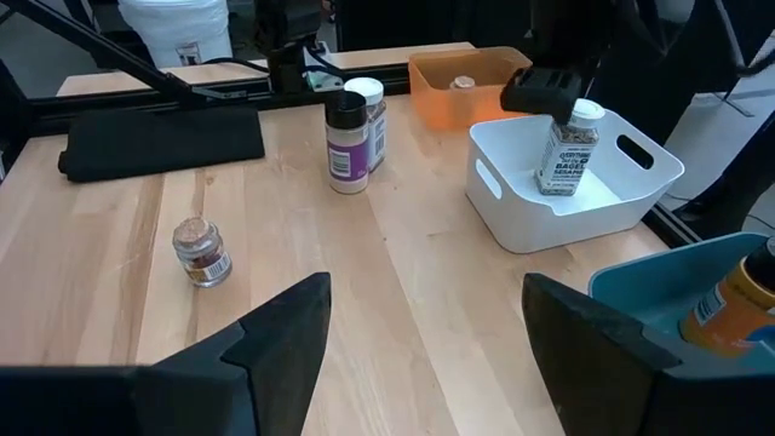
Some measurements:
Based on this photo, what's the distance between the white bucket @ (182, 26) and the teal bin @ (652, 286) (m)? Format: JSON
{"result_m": 2.100}
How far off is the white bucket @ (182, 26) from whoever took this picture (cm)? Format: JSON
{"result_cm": 178.9}
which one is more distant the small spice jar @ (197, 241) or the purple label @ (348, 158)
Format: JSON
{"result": "purple label"}
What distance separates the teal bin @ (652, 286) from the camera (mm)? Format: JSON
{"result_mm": 340}
